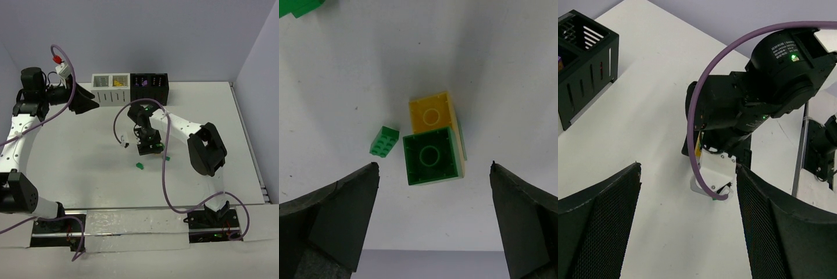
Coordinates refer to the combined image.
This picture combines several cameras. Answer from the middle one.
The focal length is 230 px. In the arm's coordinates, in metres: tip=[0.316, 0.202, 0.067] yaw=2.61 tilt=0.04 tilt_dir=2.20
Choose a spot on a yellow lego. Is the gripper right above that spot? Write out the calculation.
Yellow lego: at (431, 113)
Spot straight below the gripper: (433, 166)
Error right in the picture ≈ 0.000 m
Error up in the picture ≈ 0.010 m
Picture right, in the arm's axes = (cos(yaw), sin(yaw)) = (cos(2.61), sin(2.61)) = (-0.862, 0.507)
Picture up, in the arm's axes = (-sin(yaw), cos(yaw)) = (-0.507, -0.862)
Move = error right · picture right + error up · picture up = 0.000 · (-0.862, 0.507) + 0.010 · (-0.507, -0.862) = (-0.005, -0.009) m
New position = tip + move = (0.316, 0.202) + (-0.005, -0.009) = (0.311, 0.193) m
Length of the move = √((-0.005)² + (-0.009)²) = 0.010 m
Lined up (within 0.02 m)? 0.010 < 0.02, so yes
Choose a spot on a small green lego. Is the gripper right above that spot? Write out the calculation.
Small green lego: at (384, 141)
Spot straight below the gripper: (433, 166)
Error right in the picture ≈ -0.043 m
Error up in the picture ≈ -0.028 m (measured in the arm's xy plane; from this camera angle, the point appears above the landing spot)
Picture right, in the arm's axes = (cos(yaw), sin(yaw)) = (cos(2.61), sin(2.61)) = (-0.862, 0.507)
Picture up, in the arm's axes = (-sin(yaw), cos(yaw)) = (-0.507, -0.862)
Move = error right · picture right + error up · picture up = -0.043 · (-0.862, 0.507) + (-0.028) · (-0.507, -0.862) = (0.051, 0.002) m
New position = tip + move = (0.316, 0.202) + (0.051, 0.002) = (0.367, 0.204) m
Length of the move = √(0.051² + 0.002²) = 0.051 m
Lined up (within 0.02 m)? 0.051 ≥ 0.02, so no
